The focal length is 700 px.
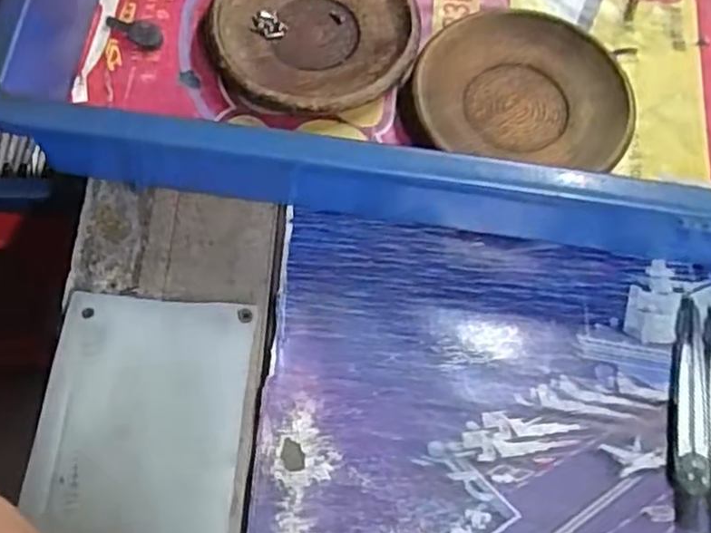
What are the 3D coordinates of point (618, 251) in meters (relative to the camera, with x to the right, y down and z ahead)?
(0.133, -0.007, 0.392)

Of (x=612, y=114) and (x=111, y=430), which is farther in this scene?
(x=612, y=114)

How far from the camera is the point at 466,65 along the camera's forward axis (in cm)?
40.8

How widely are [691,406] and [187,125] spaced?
0.27m

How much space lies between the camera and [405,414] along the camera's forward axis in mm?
346

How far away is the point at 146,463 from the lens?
0.31 meters

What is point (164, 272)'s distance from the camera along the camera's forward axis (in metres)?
0.35

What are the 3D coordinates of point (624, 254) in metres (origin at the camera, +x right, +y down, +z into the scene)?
(0.136, -0.006, 0.392)

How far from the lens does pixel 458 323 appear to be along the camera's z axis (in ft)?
1.20

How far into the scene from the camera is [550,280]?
1.258 feet

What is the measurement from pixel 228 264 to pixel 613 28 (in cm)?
26.5

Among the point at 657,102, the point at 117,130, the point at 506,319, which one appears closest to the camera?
the point at 117,130

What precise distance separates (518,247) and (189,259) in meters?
0.17

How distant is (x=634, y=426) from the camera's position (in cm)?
36.0

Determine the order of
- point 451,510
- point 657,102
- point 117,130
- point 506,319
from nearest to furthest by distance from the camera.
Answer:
point 117,130 < point 451,510 < point 506,319 < point 657,102

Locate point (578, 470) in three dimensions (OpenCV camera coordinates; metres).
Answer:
(0.102, 0.096, 0.348)

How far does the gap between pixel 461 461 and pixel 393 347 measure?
6.2 centimetres

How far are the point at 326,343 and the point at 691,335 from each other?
182 mm

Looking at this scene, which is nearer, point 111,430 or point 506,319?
point 111,430

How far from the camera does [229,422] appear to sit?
12.64 inches

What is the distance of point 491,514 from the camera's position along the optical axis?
1.091 feet

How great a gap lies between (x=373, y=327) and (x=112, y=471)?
0.14 m

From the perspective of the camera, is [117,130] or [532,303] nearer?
[117,130]
